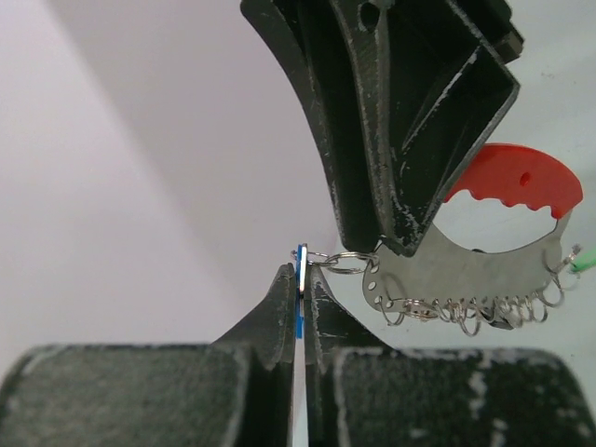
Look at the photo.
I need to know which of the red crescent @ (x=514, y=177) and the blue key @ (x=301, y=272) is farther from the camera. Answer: The red crescent.
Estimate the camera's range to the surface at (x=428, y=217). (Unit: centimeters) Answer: 14.4 centimeters.
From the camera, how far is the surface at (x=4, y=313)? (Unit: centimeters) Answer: 56.6 centimeters.
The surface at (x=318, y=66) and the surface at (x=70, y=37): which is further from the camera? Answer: The surface at (x=70, y=37).
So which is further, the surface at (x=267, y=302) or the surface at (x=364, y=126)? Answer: The surface at (x=364, y=126).
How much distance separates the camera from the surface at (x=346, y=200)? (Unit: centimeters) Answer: 15.5 centimeters.
